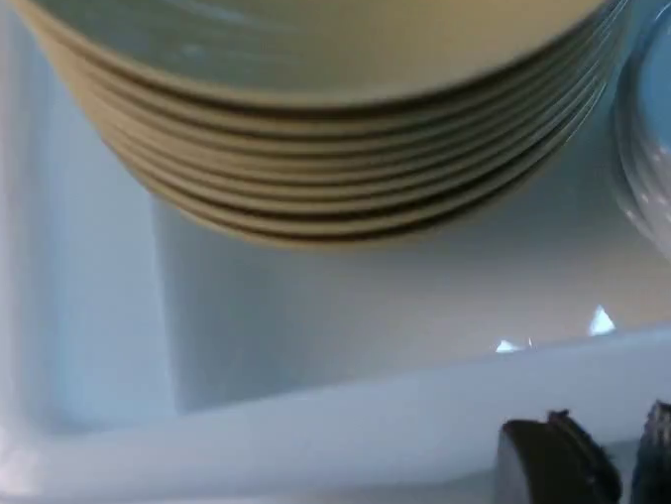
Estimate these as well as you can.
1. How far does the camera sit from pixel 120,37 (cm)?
24.7
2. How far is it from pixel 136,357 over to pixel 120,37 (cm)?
18.1
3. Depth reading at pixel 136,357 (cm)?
39.0
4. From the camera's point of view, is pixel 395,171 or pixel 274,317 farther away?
pixel 274,317
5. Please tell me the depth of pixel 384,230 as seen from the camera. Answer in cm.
30.7
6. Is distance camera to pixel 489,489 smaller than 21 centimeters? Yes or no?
No
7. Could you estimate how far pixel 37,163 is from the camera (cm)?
30.8
